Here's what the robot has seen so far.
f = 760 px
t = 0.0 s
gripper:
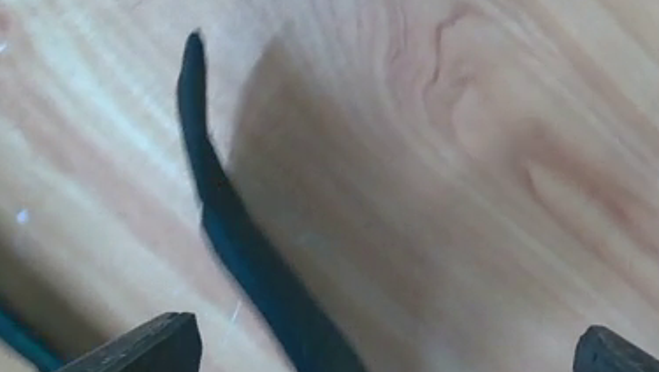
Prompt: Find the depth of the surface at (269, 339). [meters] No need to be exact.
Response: approx. 0.24 m

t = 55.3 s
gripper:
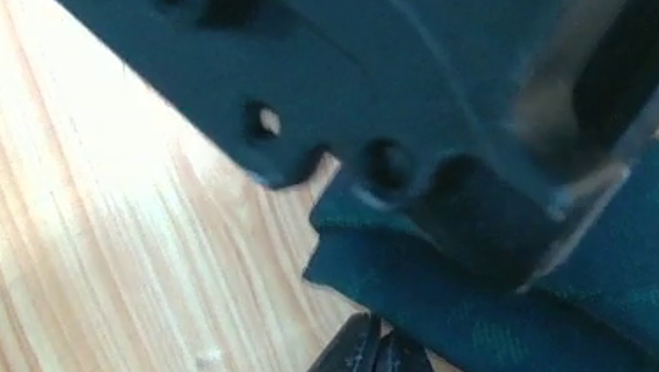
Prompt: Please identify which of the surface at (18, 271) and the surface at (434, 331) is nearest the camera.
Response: the surface at (434, 331)

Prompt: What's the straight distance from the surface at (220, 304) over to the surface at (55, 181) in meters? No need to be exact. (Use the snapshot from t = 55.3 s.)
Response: approx. 0.05 m

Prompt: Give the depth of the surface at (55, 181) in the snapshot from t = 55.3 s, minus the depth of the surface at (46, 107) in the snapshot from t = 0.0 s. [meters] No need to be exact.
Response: -0.06 m

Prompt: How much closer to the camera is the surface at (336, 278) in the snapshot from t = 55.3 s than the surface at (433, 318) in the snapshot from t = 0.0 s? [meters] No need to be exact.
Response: 0.09 m

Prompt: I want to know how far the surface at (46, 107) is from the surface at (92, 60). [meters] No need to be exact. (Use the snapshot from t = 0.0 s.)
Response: approx. 0.02 m

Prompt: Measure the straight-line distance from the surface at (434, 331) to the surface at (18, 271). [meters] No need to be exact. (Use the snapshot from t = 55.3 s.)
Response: approx. 0.10 m

